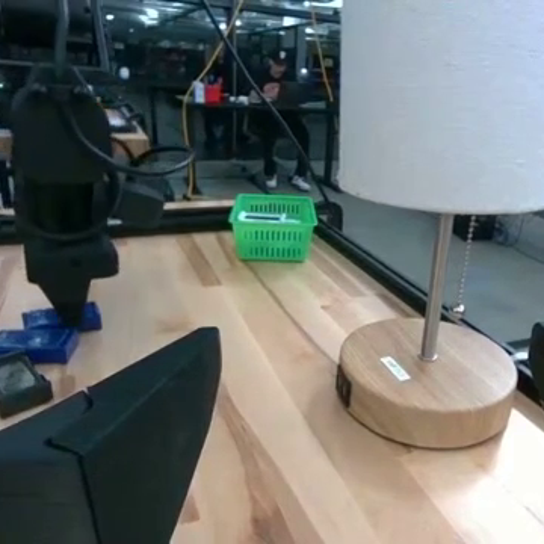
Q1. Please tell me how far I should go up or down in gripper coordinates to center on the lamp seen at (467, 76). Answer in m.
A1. Move the gripper 0.061 m up.

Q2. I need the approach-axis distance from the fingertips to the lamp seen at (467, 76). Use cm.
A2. The lamp seen at (467, 76): 17.5 cm.

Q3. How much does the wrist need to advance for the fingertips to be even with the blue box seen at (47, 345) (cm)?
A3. The blue box seen at (47, 345): 25.6 cm.

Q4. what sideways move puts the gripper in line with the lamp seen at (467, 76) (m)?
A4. That's 0.055 m right.

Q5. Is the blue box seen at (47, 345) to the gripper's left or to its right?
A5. It's left for the blue box seen at (47, 345).

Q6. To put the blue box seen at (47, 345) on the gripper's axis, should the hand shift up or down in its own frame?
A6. It's down.

